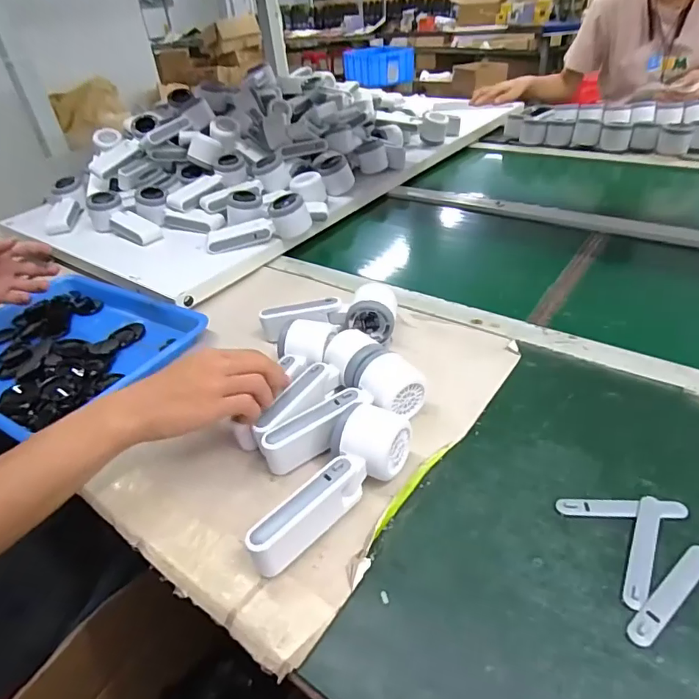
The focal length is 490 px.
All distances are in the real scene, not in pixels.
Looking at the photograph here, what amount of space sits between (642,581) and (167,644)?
0.759 metres

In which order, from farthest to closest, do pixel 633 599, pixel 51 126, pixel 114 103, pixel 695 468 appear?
pixel 114 103, pixel 51 126, pixel 695 468, pixel 633 599

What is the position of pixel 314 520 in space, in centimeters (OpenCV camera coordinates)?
(-2.7, 13.3, 38.1)

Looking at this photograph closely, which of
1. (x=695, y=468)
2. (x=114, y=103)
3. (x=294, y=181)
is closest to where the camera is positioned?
(x=695, y=468)

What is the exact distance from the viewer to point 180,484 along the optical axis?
0.464m

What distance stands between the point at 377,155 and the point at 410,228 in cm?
16.2

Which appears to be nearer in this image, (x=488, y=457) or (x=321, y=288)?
(x=488, y=457)

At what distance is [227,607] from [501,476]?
0.245m

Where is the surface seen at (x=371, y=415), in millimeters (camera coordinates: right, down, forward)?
(19, 57, 424)

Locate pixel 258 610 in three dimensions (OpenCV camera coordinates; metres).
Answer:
(-0.066, 0.189, 0.356)

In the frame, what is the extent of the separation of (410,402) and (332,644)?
21.9 cm

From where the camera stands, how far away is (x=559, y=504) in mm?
400

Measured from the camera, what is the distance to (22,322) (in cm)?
72.2

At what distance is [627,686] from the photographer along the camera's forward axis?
0.299 metres

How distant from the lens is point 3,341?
2.295 feet

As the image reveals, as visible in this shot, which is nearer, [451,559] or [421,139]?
[451,559]

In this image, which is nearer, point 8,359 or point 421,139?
point 8,359

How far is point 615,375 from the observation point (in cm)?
50.9

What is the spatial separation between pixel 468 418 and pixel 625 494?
0.145 meters

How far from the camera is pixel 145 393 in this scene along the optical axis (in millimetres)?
413

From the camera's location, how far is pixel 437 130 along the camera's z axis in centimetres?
112.4

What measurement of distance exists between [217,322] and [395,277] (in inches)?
17.77

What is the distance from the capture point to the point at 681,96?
4.125 feet
